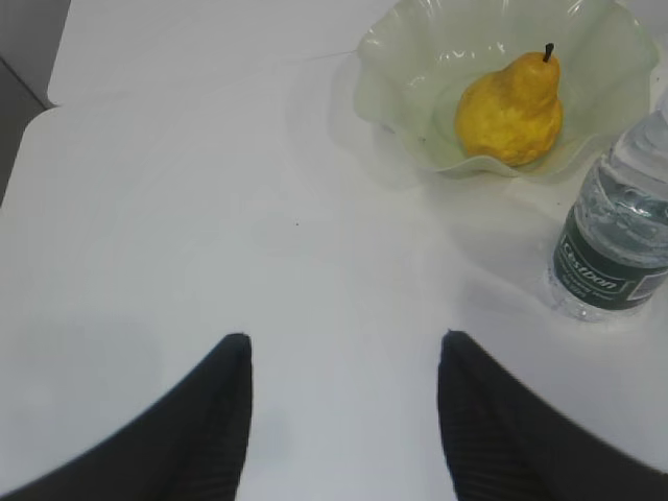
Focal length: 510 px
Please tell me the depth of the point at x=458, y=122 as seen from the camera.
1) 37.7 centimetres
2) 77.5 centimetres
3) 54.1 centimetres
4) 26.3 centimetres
1) 37.7 centimetres
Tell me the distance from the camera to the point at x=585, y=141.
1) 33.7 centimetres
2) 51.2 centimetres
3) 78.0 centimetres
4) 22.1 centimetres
1) 33.7 centimetres
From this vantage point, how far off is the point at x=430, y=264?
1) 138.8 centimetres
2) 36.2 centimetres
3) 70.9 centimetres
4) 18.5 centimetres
2) 36.2 centimetres
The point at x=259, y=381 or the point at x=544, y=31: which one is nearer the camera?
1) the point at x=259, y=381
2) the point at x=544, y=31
1) the point at x=259, y=381
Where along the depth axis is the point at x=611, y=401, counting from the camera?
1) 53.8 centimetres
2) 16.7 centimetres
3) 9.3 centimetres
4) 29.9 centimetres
4) 29.9 centimetres
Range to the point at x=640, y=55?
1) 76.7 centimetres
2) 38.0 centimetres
2) 38.0 centimetres
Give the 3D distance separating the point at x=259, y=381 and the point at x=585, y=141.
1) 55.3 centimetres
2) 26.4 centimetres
2) 26.4 centimetres
